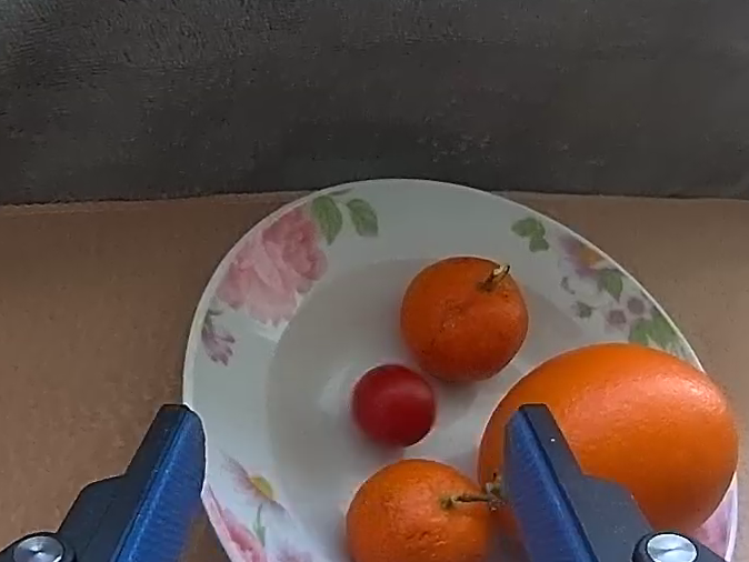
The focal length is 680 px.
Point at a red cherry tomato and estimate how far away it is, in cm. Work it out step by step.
Pixel: (389, 404)
Endpoints: (351, 405), (436, 405)
Span in the image = 436 - 351 = 85 px
Actual span ≈ 2.4 cm
Distance from the camera = focal length × actual span / span in the image = 680 × 2.4 / 85 = 19.2 cm
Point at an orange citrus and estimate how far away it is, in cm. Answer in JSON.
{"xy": [642, 419], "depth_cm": 15.7}
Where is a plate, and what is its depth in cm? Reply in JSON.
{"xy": [297, 313], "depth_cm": 20.3}
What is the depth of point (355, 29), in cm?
18.7
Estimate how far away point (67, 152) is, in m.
0.185
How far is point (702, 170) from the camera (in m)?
0.320
